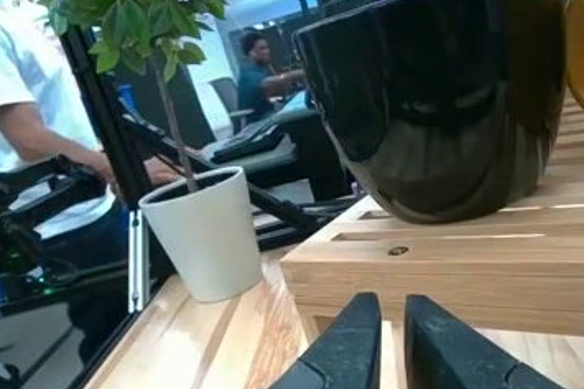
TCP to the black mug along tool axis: 10.2 centimeters
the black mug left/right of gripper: right
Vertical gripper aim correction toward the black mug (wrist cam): up
